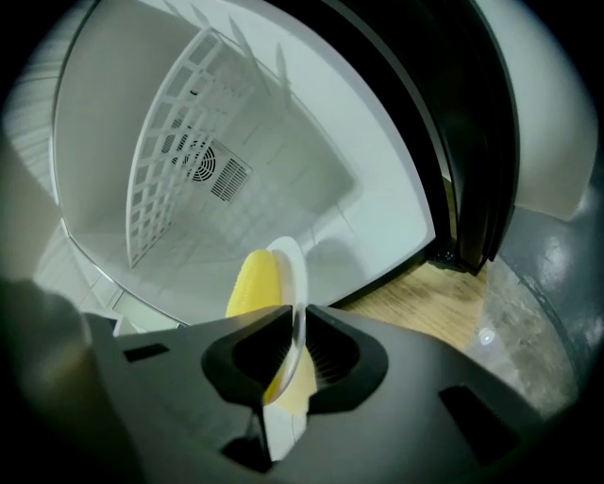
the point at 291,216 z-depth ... 324 millimetres.
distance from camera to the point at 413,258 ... 127 millimetres.
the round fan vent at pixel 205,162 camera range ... 227 millimetres.
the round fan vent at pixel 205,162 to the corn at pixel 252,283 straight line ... 257 millimetres.
